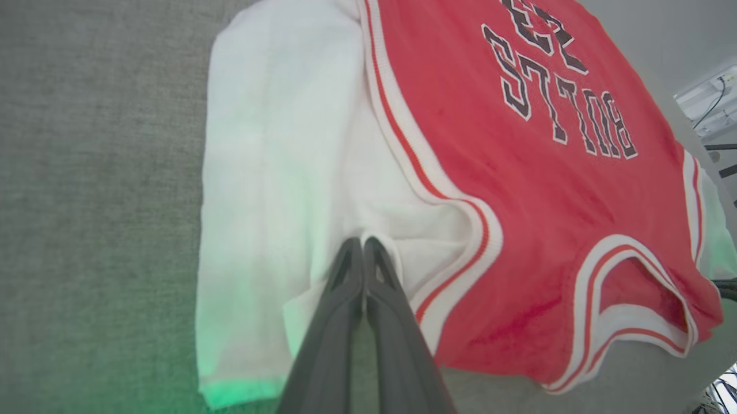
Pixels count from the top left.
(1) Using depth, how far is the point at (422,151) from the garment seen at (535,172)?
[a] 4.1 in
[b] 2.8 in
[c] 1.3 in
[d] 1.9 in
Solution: b
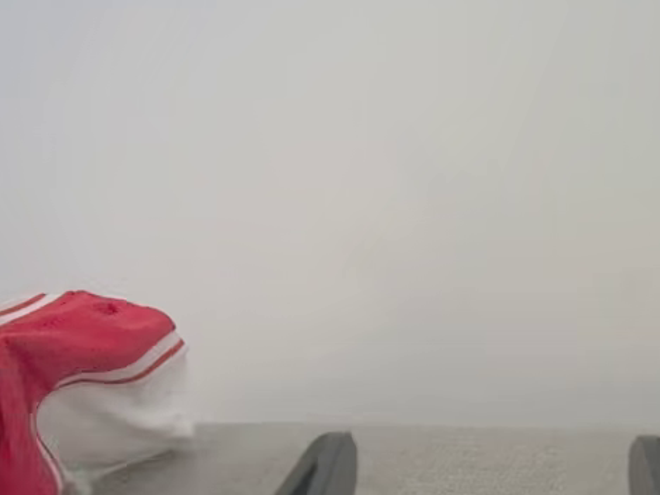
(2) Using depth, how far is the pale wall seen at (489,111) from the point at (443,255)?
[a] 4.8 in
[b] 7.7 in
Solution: a
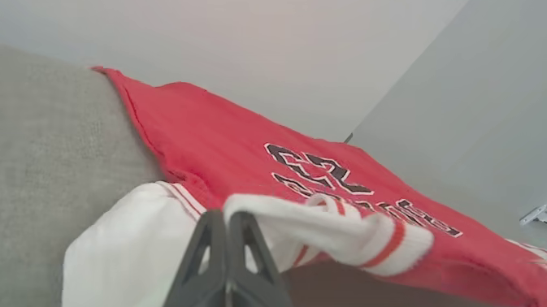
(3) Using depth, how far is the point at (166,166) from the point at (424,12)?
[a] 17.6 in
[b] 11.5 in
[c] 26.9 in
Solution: a
